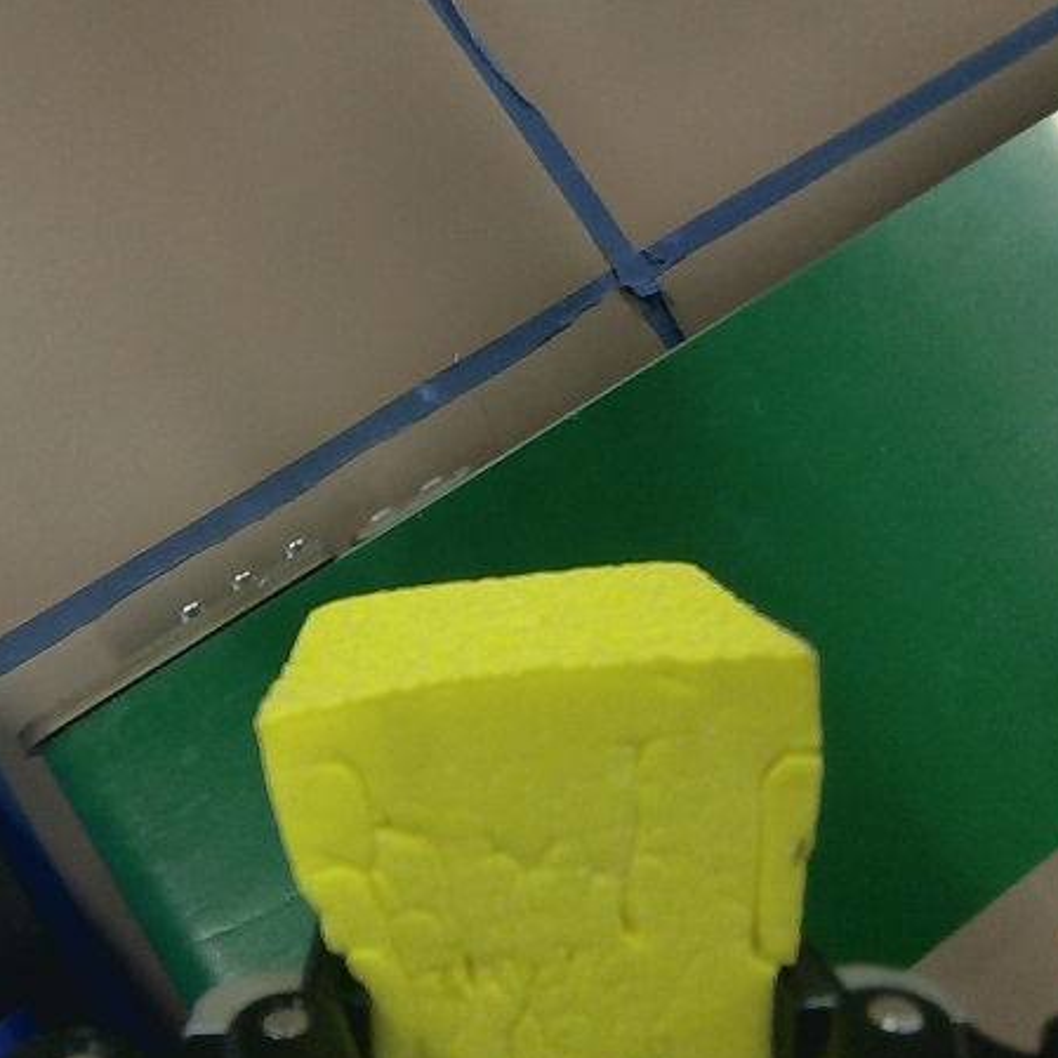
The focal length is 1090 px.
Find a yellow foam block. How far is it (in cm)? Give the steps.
Pixel: (540, 781)
Opposite edges: (281, 825), (811, 825)
Size in the image = 811 - 281 = 530 px
Actual size ≈ 6.1 cm
Depth = focal length * actual size / size in the image = 1090 * 6.1 / 530 = 12.5 cm
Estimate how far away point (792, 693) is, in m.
0.123
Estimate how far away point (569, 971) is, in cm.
13.1
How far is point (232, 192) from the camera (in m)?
0.350
